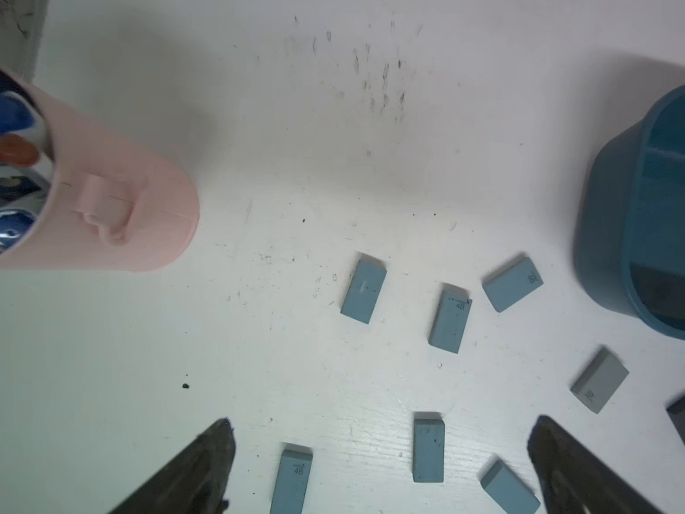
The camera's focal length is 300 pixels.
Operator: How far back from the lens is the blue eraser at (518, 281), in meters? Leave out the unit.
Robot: 0.251
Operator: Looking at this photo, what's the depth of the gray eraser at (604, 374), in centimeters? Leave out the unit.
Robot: 25.3
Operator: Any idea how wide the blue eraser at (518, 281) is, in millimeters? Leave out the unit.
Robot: 26
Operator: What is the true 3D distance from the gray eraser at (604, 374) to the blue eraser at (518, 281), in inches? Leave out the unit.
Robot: 4.1
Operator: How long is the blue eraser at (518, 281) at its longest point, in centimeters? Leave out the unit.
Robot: 4.6
